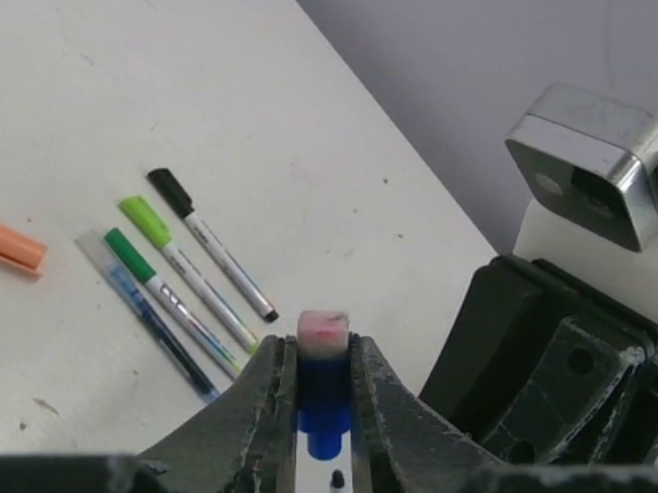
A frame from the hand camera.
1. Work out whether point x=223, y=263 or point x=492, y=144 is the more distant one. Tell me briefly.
Point x=492, y=144 is further.
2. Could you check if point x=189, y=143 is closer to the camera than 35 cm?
no
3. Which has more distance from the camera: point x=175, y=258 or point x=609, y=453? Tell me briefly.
Point x=175, y=258, by depth.
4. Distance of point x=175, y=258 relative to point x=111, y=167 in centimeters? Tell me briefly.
About 8.0 cm apart.
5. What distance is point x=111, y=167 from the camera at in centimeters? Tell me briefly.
About 44.3 cm.
